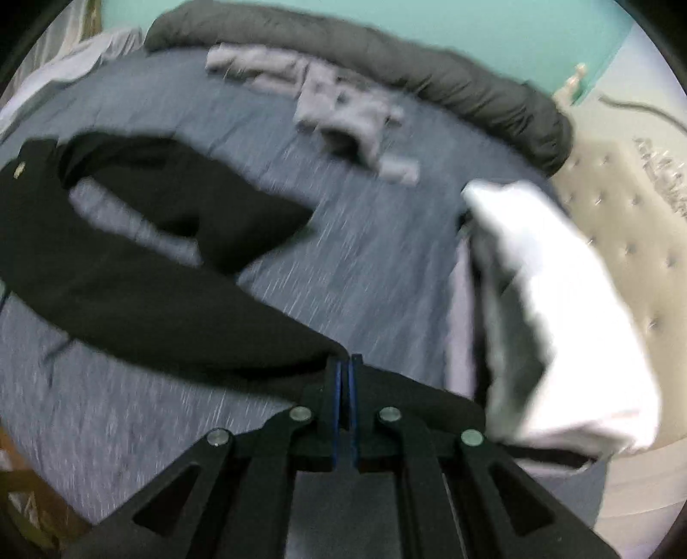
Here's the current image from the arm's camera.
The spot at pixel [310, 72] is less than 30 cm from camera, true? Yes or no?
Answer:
no
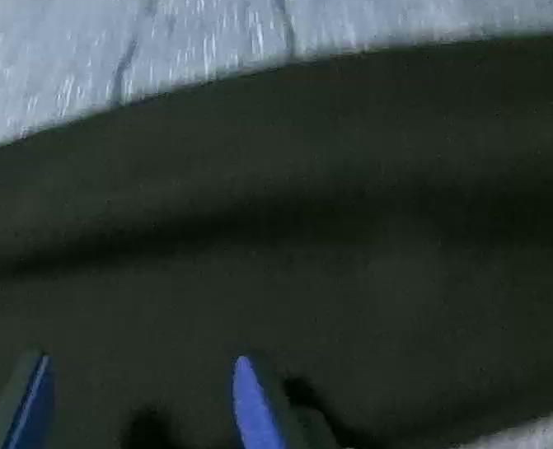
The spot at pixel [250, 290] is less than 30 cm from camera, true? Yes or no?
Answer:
yes
